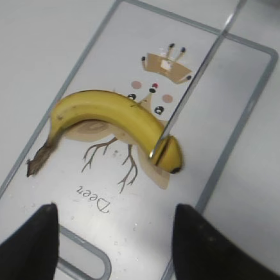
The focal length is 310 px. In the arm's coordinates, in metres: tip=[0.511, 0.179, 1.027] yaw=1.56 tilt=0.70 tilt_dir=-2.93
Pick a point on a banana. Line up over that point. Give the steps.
Banana: at (107, 116)
Spot straight below the gripper: (151, 243)
Error right in the image ~ -0.043 m
Error up in the image ~ 0.137 m
Image right, in the arm's axes = (cos(yaw), sin(yaw)) = (cos(1.56), sin(1.56)) = (0.011, 1.000)
Image up, in the arm's axes = (-sin(yaw), cos(yaw)) = (-1.000, 0.011)
Move = error right * image right + error up * image up = -0.043 * (0.011, 1.000) + 0.137 * (-1.000, 0.011) = (-0.137, -0.041) m
Goal = tip + move = (0.511, 0.179) + (-0.137, -0.041) = (0.374, 0.138) m
Length of the move = sqrt((-0.137)**2 + (-0.041)**2) = 0.143 m
Lined up to begin with (within 0.02 m)? 0.143 >= 0.02, so no
